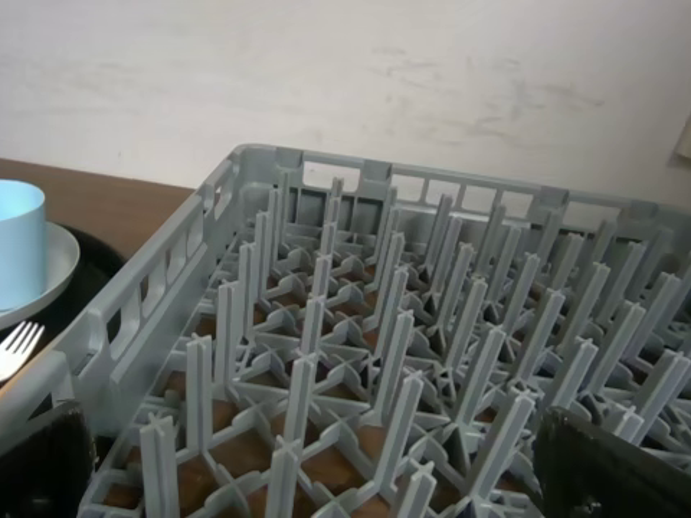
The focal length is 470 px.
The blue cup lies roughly 32.4 cm from the fingertips.
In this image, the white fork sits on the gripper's left.
